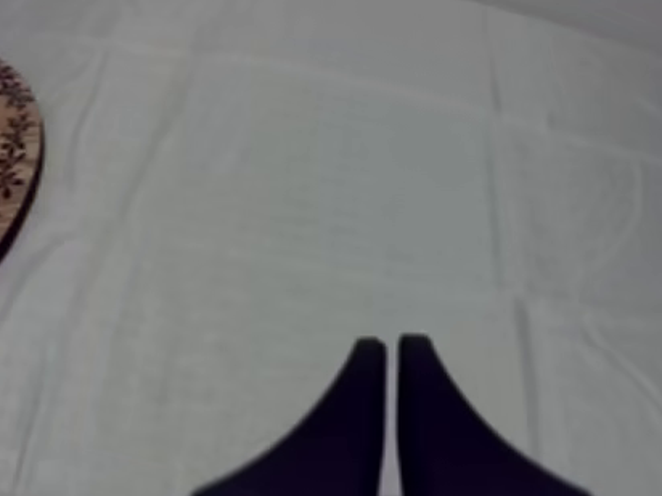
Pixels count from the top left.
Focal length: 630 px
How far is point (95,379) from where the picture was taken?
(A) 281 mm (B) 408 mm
A
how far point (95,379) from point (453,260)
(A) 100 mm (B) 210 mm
B
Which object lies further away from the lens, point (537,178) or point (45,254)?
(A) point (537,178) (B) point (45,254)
A
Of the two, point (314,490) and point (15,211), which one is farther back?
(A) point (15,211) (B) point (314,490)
A
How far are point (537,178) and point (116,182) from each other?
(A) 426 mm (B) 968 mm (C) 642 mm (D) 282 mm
D
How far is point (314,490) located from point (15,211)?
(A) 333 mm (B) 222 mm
A
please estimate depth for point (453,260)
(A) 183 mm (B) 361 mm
B
